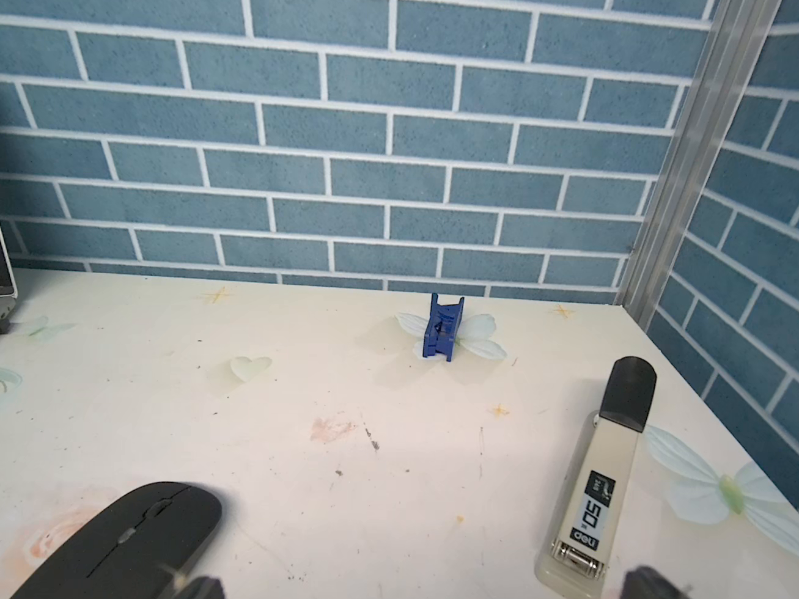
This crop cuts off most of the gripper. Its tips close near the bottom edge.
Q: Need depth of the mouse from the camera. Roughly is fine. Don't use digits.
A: twenty centimetres
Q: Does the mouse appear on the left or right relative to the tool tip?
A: left
